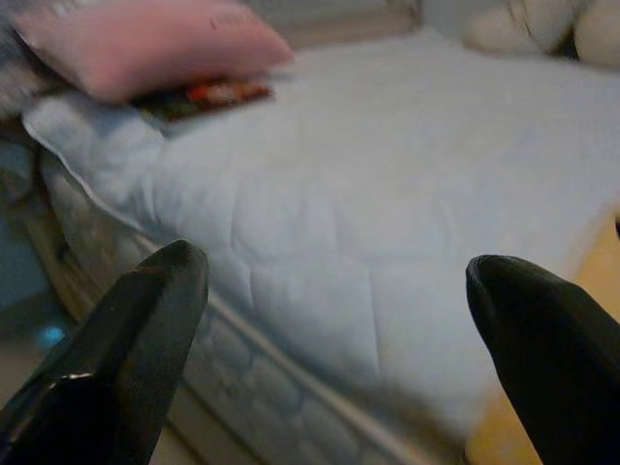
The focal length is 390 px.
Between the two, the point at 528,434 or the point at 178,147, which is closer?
the point at 528,434

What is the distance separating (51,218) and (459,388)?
0.803 meters

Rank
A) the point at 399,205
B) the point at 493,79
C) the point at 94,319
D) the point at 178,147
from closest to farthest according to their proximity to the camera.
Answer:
the point at 94,319
the point at 399,205
the point at 178,147
the point at 493,79

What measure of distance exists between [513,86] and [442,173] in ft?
1.563

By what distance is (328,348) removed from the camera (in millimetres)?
314

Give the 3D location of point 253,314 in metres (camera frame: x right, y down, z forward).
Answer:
(-0.053, 0.079, 0.369)

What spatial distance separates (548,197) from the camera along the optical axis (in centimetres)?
41.6

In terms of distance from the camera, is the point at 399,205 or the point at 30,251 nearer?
the point at 399,205

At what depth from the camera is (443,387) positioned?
26.9cm

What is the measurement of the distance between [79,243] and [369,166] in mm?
519

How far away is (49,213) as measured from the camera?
76.0 cm

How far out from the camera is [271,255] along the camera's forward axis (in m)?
0.374

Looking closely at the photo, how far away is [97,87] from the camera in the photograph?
1.743 feet

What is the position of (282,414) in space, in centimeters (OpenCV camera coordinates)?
(-2.7, 17.5, 37.4)

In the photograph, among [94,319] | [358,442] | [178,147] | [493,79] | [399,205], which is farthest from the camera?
[493,79]

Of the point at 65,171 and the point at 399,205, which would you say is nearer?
the point at 399,205

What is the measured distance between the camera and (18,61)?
2.125ft

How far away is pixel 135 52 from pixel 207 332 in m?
0.412

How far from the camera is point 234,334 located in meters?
0.395

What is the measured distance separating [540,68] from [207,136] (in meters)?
0.796

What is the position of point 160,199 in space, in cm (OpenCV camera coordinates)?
(-17.8, -3.7, 46.7)

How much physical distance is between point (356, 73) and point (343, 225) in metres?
0.572

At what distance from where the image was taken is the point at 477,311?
0.320 ft
